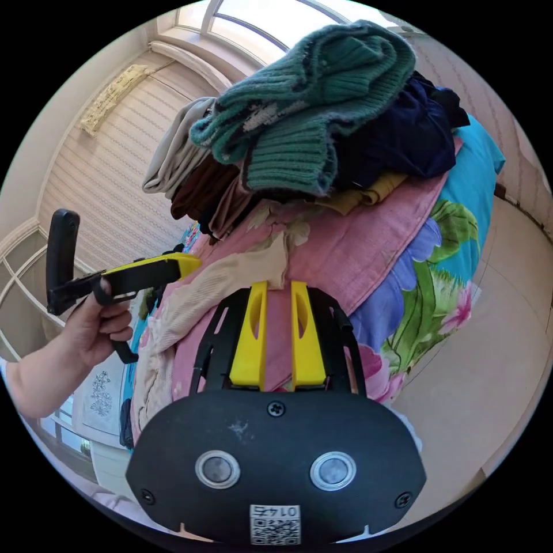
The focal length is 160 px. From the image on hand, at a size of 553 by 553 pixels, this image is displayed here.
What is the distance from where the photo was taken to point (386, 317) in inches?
4.67

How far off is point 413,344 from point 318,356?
0.442 feet

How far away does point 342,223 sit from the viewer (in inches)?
6.50

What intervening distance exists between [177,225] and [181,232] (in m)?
0.10

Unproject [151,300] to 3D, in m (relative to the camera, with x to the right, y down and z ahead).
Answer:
(-0.950, 0.142, 1.033)

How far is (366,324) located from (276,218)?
9.02 inches

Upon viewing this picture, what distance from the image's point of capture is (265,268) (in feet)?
0.73

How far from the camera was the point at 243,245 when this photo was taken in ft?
1.04

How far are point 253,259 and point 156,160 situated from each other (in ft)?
1.15

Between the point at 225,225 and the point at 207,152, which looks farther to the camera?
the point at 225,225

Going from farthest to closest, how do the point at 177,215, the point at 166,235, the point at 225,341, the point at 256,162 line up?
the point at 166,235 → the point at 177,215 → the point at 256,162 → the point at 225,341

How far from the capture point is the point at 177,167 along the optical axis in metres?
0.29

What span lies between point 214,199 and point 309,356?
433mm

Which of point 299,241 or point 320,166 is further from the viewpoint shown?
point 299,241

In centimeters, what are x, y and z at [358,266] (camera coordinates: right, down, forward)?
(7.7, -1.4, 13.8)

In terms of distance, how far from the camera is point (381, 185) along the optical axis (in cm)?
12.6

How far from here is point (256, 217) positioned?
0.34 meters

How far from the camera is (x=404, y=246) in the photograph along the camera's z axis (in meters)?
0.12

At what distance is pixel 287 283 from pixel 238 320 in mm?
112

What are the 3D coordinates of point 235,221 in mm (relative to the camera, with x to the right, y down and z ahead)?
(-109, -165, 419)

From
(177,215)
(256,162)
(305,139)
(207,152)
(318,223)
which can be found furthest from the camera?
(177,215)

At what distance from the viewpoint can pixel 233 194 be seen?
0.36m

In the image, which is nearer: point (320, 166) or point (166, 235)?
point (320, 166)
